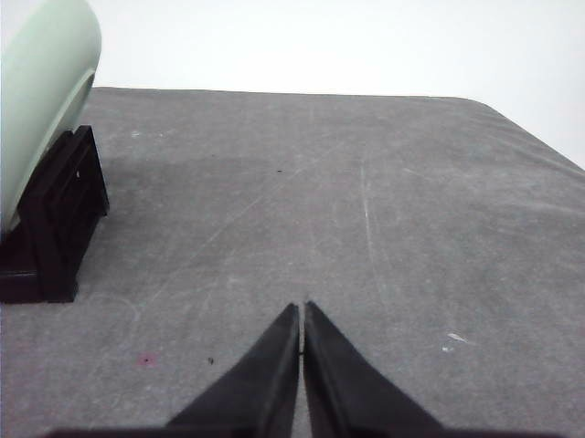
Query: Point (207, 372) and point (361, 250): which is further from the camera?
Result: point (361, 250)
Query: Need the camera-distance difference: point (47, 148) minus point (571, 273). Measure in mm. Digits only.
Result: -89
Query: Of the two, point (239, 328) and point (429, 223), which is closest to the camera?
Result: point (239, 328)
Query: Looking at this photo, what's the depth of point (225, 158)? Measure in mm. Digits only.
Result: 474
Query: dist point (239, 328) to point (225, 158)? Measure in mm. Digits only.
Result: 254
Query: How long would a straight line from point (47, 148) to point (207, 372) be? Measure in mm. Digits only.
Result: 165
